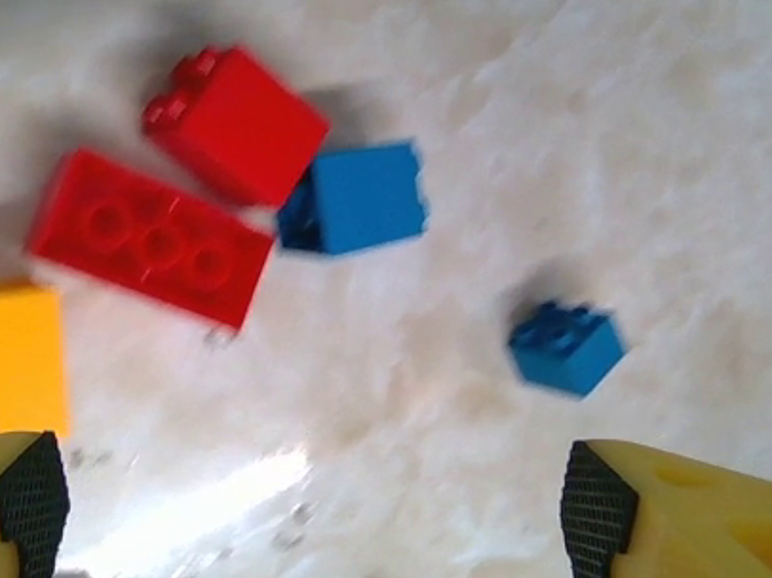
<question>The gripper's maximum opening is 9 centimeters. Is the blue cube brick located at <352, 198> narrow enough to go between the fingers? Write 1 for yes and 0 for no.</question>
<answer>1</answer>
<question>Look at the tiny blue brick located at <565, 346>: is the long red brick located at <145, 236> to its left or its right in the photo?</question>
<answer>left</answer>
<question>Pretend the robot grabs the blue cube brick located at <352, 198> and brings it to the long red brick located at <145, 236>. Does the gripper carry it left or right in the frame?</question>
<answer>left</answer>
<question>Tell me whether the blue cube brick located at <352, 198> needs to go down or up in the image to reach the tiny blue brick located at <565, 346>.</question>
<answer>down</answer>
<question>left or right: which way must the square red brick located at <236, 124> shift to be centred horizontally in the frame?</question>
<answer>right</answer>
